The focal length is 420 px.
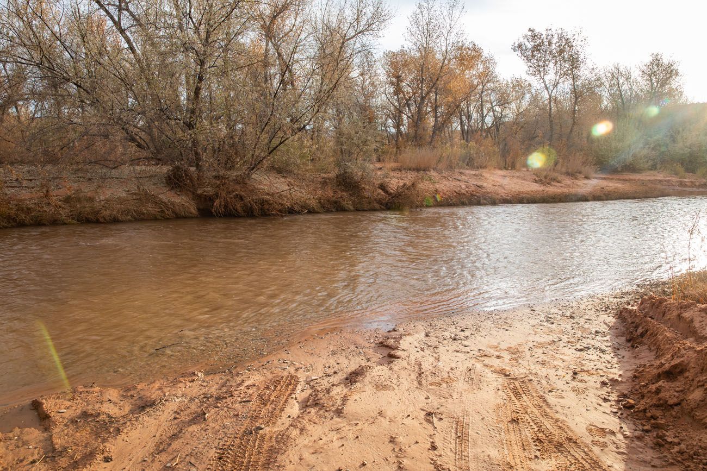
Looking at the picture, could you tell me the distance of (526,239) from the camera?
9.37 metres

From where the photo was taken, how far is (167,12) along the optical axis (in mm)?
10695

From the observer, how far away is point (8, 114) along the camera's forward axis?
37.5ft

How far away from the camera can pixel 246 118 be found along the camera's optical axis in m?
11.6

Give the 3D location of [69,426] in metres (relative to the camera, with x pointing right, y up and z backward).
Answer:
(-1.72, -1.16, -2.52)

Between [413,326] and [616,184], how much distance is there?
21381 millimetres

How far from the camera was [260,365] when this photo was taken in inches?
135

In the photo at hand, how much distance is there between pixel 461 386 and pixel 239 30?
11463 millimetres

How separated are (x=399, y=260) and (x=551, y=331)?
3.53 meters

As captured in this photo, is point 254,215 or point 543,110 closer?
point 254,215

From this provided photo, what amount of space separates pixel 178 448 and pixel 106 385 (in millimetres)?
1255

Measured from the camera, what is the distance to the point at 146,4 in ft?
35.4

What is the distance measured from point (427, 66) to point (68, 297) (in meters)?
20.3

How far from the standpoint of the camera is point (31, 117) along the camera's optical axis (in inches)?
430

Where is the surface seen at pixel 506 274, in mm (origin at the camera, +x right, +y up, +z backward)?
(2403, -606, -6516)

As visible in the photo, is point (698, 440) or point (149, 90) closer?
point (698, 440)

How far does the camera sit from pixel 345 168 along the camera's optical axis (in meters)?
14.4

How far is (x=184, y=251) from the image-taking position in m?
8.10

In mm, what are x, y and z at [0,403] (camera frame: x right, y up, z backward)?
(-2475, -1181, -2908)

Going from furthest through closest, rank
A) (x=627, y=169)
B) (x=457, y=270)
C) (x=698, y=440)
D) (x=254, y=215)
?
(x=627, y=169), (x=254, y=215), (x=457, y=270), (x=698, y=440)

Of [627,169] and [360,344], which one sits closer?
[360,344]

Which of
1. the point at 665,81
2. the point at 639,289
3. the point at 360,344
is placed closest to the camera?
the point at 360,344

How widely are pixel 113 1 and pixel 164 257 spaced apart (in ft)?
34.5
